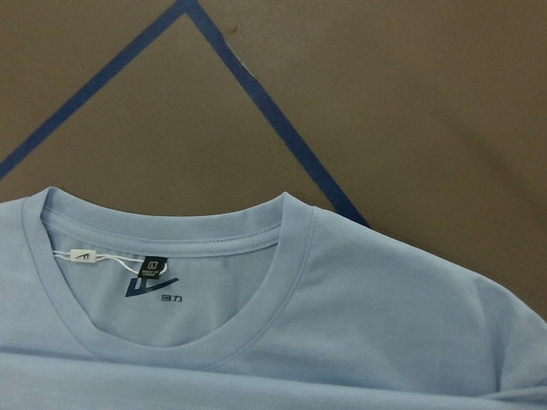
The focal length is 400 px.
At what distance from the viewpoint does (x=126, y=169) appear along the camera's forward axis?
0.255 m

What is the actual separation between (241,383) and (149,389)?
59 mm

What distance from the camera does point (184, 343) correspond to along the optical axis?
240mm

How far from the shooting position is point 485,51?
0.215 metres

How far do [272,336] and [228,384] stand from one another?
3.9 cm

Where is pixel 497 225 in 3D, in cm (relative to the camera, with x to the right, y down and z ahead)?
(11.7, 1.1, 20.8)

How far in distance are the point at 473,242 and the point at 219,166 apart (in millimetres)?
150

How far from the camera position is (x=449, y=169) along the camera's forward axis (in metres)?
0.215

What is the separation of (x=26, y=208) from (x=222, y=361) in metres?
0.165

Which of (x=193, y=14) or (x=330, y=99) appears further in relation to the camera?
(x=193, y=14)

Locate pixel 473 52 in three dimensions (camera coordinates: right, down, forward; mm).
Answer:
(109, -83, 216)

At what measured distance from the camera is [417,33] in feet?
0.730

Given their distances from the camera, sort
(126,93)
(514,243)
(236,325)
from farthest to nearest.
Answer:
(126,93)
(236,325)
(514,243)

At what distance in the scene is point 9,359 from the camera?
263mm

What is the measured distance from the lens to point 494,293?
203mm

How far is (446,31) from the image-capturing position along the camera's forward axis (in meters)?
0.219

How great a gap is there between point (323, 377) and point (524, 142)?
168 mm

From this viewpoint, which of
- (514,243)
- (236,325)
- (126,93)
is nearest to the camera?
(514,243)

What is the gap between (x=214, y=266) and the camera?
0.238 meters

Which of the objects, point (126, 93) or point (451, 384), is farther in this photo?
point (126, 93)

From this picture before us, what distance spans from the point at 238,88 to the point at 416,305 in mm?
163

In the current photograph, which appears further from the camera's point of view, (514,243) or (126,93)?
(126,93)

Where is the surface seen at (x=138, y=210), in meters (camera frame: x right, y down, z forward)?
(-0.087, 0.004, 0.252)
